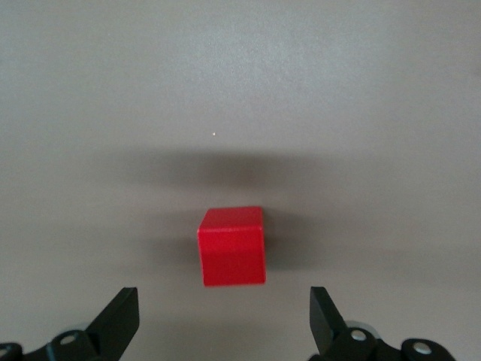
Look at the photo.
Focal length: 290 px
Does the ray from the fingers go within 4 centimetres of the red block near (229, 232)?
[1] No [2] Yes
[2] Yes
